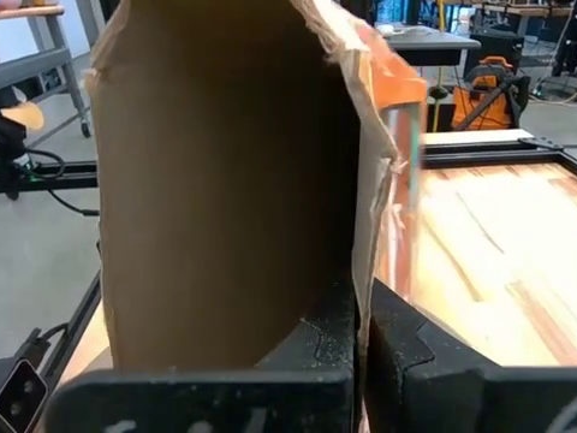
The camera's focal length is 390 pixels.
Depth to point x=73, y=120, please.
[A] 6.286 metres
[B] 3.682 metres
[B] 3.682 metres
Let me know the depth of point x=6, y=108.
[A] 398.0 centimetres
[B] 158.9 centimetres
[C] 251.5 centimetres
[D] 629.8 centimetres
[C] 251.5 centimetres
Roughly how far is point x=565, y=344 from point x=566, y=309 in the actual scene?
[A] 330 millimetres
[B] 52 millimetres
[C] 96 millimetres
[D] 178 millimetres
[B] 52 millimetres
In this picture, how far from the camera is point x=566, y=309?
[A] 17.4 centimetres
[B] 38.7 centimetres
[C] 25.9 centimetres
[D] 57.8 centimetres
[B] 38.7 centimetres
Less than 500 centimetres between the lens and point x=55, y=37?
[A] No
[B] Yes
[B] Yes
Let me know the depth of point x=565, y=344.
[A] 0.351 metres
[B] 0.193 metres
[A] 0.351 metres
